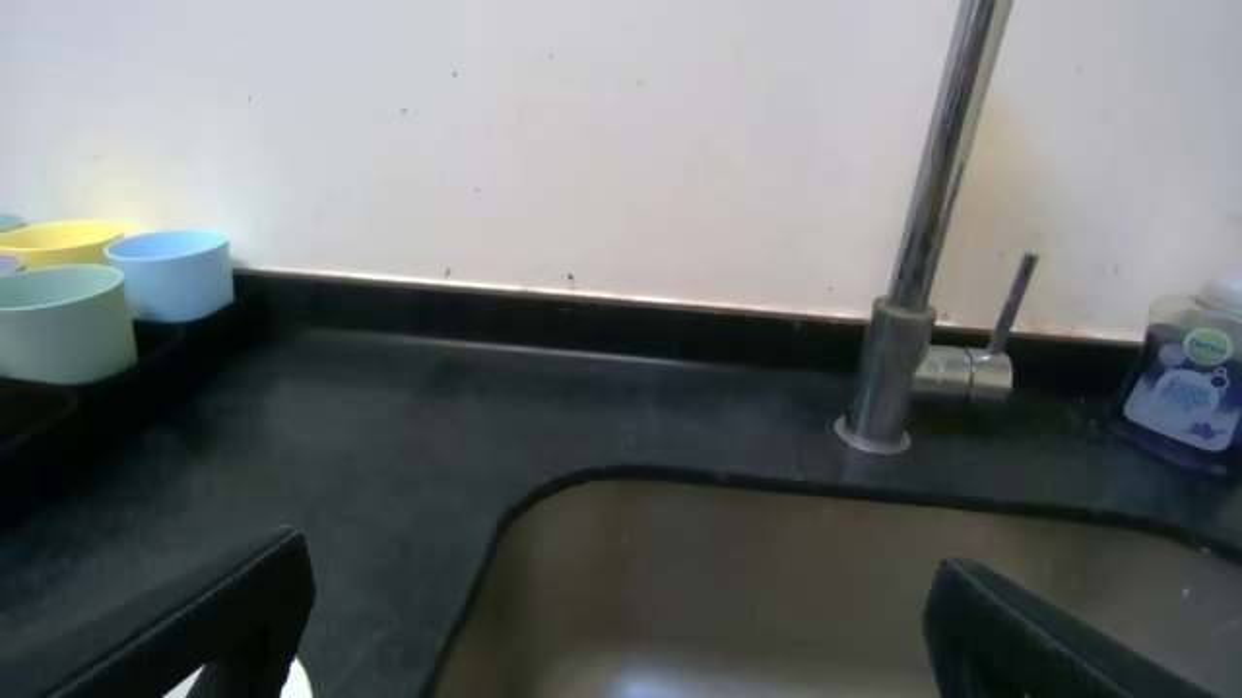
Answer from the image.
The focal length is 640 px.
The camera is 23.7 centimetres above the countertop.
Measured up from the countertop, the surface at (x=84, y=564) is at 0.0 centimetres.
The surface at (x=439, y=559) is 0.0 centimetres above the countertop.
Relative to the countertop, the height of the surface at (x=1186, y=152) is 17.4 centimetres.
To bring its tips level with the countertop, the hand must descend 16.1 centimetres.
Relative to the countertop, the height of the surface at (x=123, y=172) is 11.5 centimetres.
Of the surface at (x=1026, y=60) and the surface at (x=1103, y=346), the surface at (x=1026, y=60) is higher.
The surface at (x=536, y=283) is 4.7 centimetres above the countertop.
